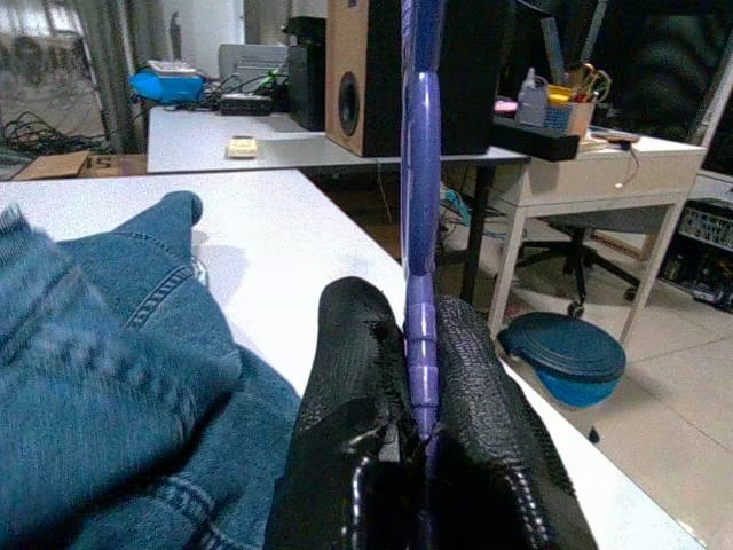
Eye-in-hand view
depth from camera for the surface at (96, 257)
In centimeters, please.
28.1 cm

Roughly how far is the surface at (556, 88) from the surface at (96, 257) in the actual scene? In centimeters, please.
92.8 cm

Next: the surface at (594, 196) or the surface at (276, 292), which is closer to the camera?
The surface at (276, 292)

